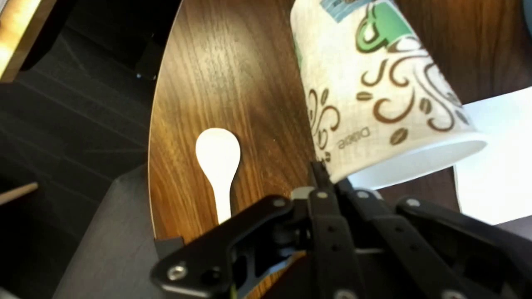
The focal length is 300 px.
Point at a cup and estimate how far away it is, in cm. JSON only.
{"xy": [394, 132], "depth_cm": 12.5}
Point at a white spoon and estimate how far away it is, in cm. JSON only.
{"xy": [217, 142], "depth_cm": 25.9}
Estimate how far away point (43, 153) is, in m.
1.342
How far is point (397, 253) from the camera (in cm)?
8.6
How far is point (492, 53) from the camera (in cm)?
25.8
